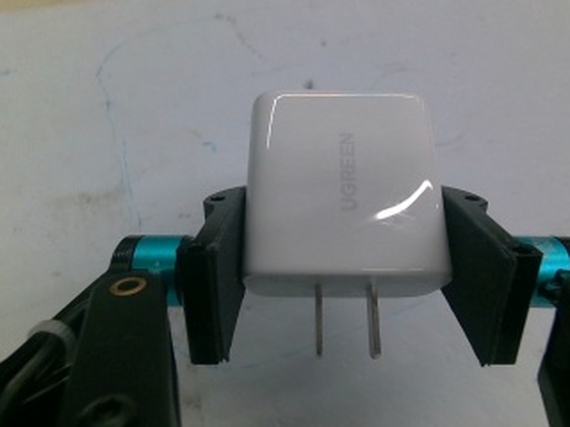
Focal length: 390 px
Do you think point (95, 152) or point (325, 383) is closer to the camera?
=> point (325, 383)
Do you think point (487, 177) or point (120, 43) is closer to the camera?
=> point (487, 177)
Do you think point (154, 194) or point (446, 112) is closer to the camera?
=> point (154, 194)
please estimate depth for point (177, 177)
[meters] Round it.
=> 0.16 meters
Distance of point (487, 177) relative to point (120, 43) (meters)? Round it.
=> 0.19 meters
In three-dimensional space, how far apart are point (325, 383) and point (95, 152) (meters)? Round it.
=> 0.13 meters
